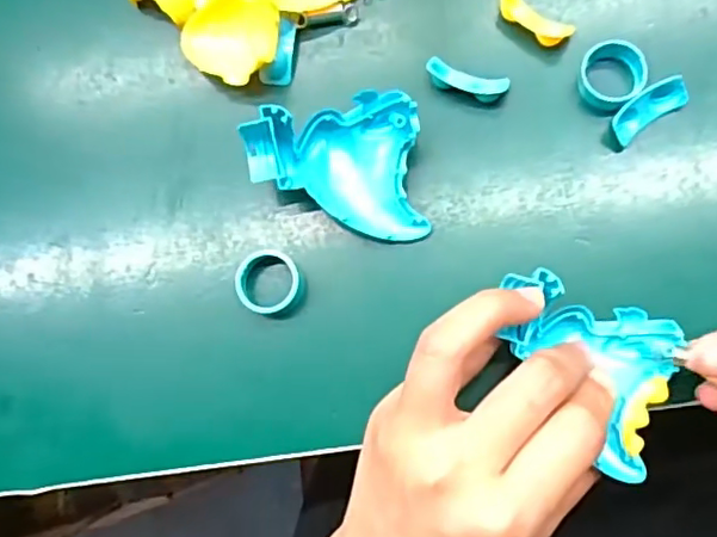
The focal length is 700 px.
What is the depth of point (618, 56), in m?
0.274
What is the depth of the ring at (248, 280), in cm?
28.1
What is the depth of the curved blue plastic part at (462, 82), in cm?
29.1
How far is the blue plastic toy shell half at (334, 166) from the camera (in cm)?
27.6
